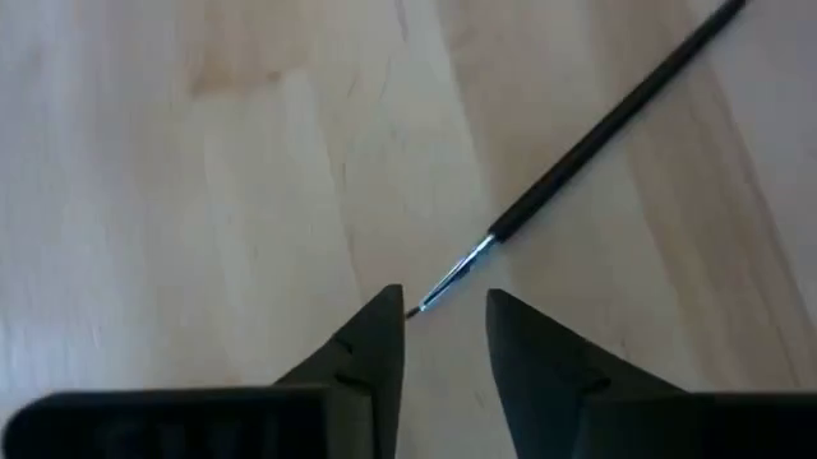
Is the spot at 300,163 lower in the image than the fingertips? No.
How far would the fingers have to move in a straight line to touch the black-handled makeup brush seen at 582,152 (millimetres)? Roughly 64 millimetres.
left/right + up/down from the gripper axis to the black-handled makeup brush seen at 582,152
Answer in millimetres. Right 43 millimetres, up 35 millimetres.
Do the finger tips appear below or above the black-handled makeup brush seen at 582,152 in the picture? Below.
